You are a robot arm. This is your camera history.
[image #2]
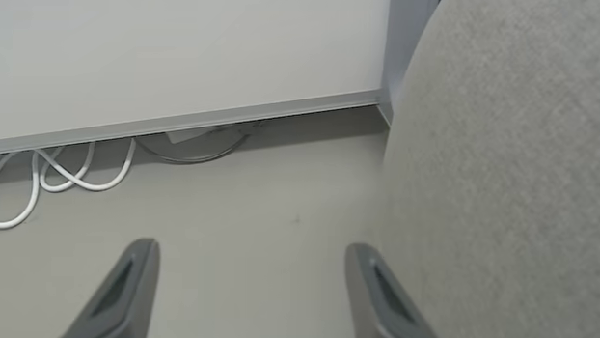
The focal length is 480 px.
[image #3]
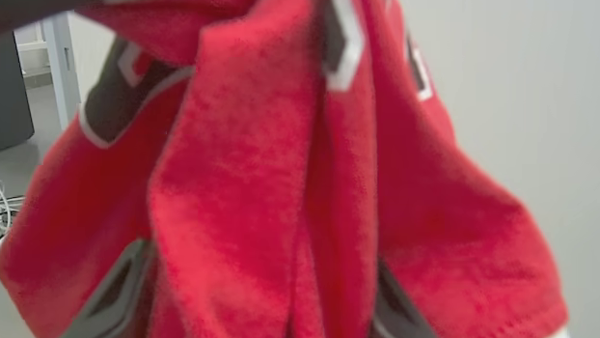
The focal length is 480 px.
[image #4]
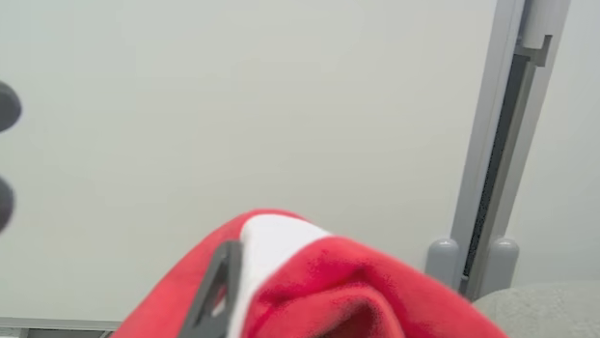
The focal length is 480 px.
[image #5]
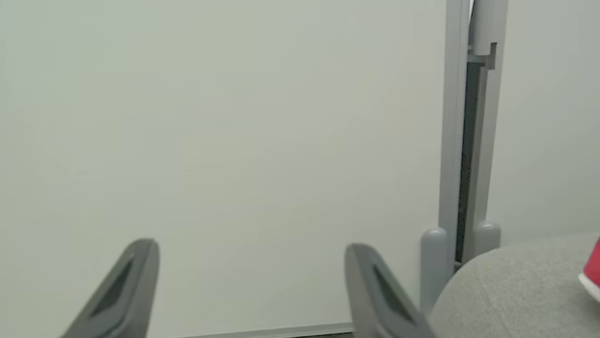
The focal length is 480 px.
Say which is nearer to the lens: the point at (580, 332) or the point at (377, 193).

the point at (580, 332)

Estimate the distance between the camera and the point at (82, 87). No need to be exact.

626 millimetres

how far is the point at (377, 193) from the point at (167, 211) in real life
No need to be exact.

311 millimetres

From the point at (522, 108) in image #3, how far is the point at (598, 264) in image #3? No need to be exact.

196 millimetres

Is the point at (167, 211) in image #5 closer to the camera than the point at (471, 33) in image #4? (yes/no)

no

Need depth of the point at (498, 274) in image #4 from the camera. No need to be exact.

667 millimetres

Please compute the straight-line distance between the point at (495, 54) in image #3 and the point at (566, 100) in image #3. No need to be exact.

84 millimetres

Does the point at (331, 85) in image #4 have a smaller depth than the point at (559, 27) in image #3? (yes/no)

no

